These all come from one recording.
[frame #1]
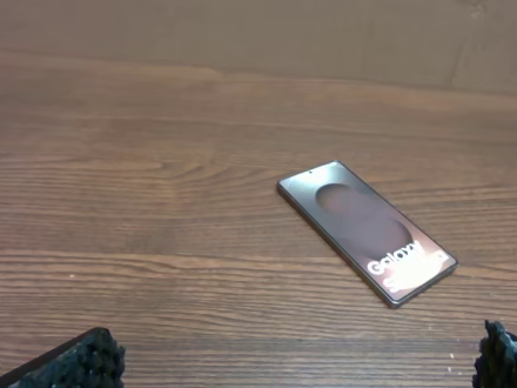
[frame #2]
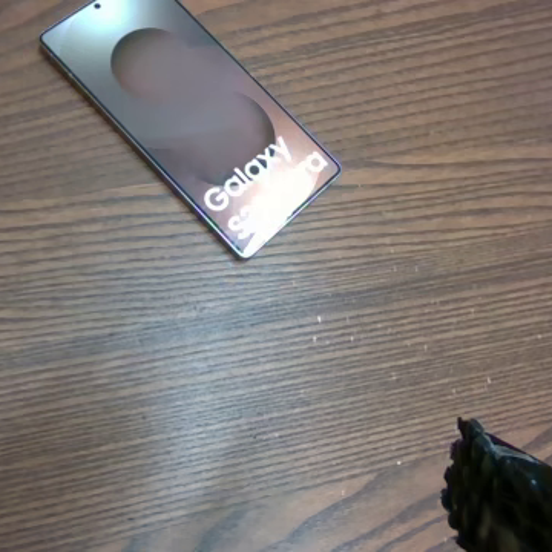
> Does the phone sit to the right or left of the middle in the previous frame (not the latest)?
right
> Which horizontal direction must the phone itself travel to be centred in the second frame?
right
